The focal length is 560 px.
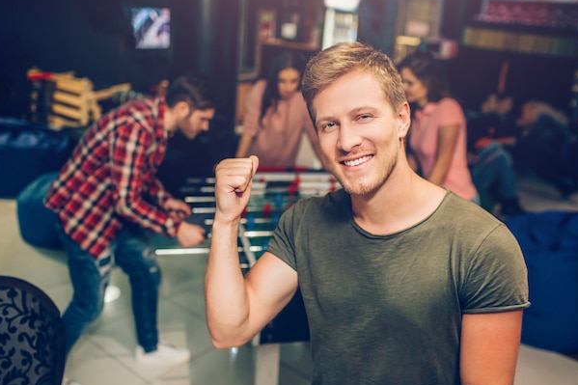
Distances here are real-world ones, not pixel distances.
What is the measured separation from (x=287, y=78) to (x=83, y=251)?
1914 millimetres

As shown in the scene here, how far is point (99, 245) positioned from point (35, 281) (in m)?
1.60

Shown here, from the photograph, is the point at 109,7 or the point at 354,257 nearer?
the point at 354,257

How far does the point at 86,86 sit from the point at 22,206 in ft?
11.1

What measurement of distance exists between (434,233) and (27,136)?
205 inches

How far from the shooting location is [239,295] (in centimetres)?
151

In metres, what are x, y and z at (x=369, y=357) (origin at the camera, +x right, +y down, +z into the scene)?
(0.20, 0.42, 1.44)

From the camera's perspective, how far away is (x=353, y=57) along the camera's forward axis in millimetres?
1469

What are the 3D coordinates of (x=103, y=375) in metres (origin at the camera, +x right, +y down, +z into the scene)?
(-1.01, 1.00, 3.08)

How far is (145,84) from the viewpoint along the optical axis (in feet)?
27.8

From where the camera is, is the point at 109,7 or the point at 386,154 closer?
the point at 386,154

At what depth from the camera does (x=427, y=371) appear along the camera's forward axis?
4.58 ft

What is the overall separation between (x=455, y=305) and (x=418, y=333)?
12cm

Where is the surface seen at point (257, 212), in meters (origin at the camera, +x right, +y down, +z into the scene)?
(-0.19, 0.12, 3.29)

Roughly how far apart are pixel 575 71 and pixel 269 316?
8.67 metres

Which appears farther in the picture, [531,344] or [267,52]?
[267,52]

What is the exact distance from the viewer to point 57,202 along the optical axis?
273 cm

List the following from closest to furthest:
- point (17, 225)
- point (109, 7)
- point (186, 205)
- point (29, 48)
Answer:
point (186, 205) → point (17, 225) → point (109, 7) → point (29, 48)

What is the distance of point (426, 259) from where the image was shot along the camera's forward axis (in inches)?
53.9

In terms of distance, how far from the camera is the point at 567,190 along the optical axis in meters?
6.74

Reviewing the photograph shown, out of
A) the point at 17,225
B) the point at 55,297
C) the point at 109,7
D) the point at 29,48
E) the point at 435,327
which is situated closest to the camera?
the point at 435,327

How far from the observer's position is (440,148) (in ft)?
10.7

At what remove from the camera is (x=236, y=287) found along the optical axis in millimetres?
1501
